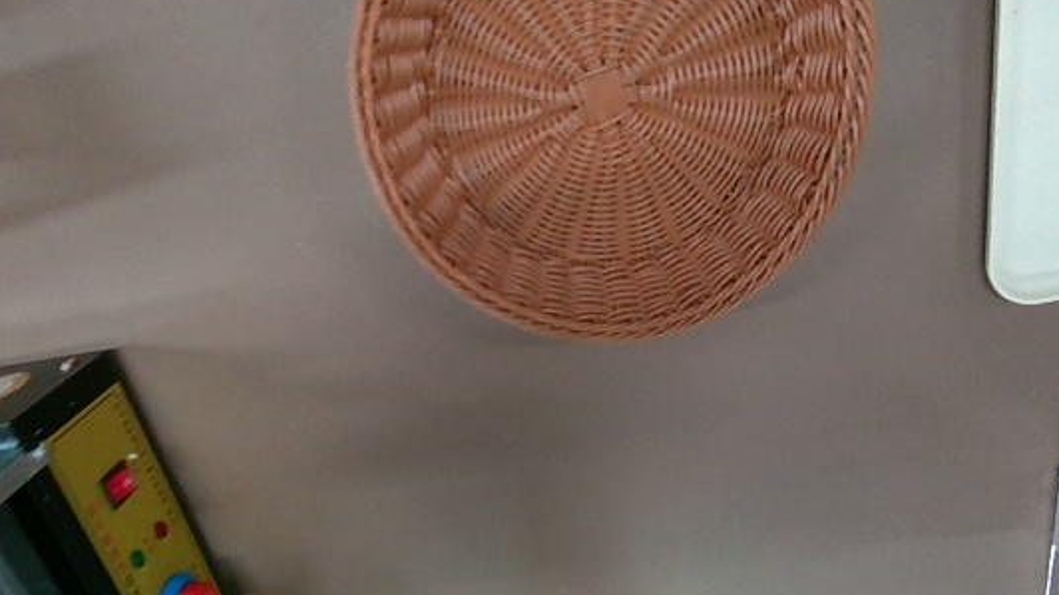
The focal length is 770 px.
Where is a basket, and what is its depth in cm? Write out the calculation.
Pixel: (612, 102)
Endpoints: (357, 124), (864, 124)
Apparent size = 864 − 357 = 507 px
Real size ≈ 28.8 cm
Distance from the camera = focal length × real size / apparent size = 770 × 28.8 / 507 = 43.7 cm
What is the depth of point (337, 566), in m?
0.672
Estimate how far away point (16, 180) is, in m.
0.530
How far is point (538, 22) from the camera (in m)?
0.456
